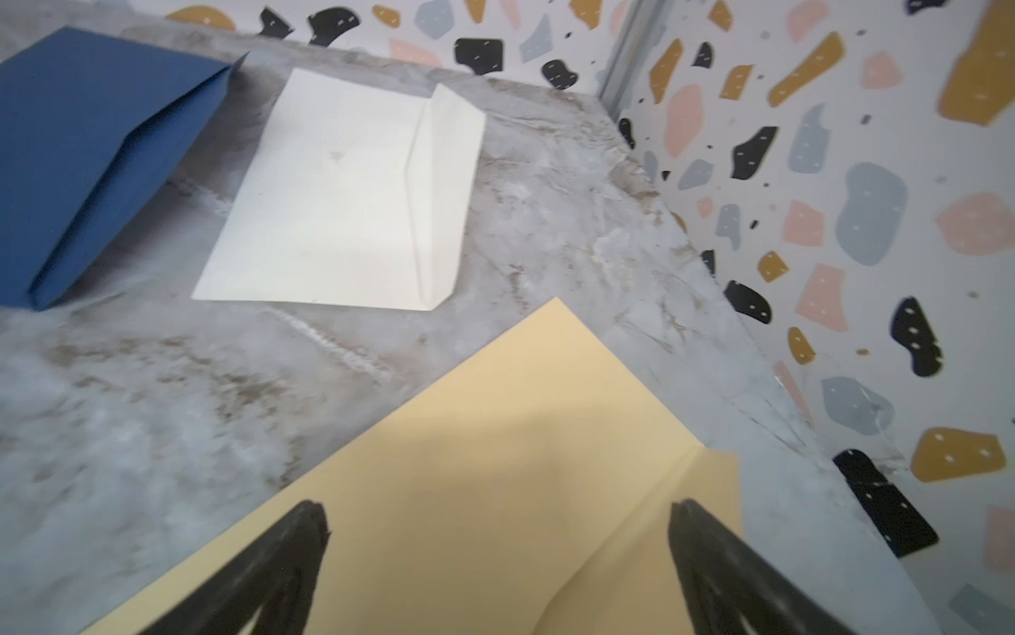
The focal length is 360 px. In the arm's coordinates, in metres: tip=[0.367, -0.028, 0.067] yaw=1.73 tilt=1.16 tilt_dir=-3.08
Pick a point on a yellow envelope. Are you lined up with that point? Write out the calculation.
Yellow envelope: at (498, 499)
Where the gripper would land, going straight down: (470, 549)
Gap right in the image ≈ 0.010 m
Gap up in the image ≈ 0.017 m
Image right, in the arm's axes = (cos(yaw), sin(yaw)) = (cos(1.73), sin(1.73)) = (-0.159, 0.987)
Image up, in the arm's axes = (-sin(yaw), cos(yaw)) = (-0.987, -0.159)
Move = gap right · image right + gap up · image up = 0.010 · (-0.159, 0.987) + 0.017 · (-0.987, -0.159) = (-0.018, 0.007) m
New position = tip + move = (0.367, -0.028) + (-0.018, 0.007) = (0.349, -0.021) m
Distance to move = √((-0.018)² + 0.007²) = 0.019 m
Lined up (within 0.02 m)? 0.019 < 0.02, so yes
